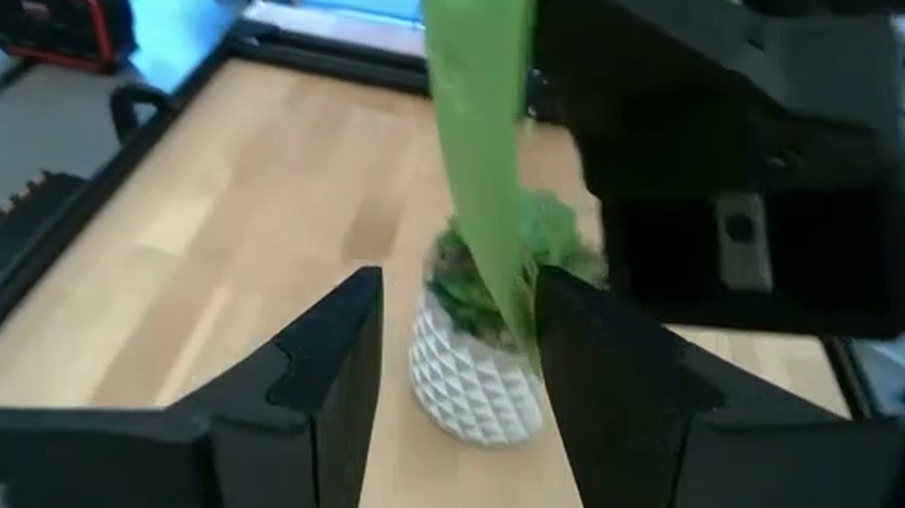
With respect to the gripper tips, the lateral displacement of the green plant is 89 mm right.
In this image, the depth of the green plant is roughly 392 mm.
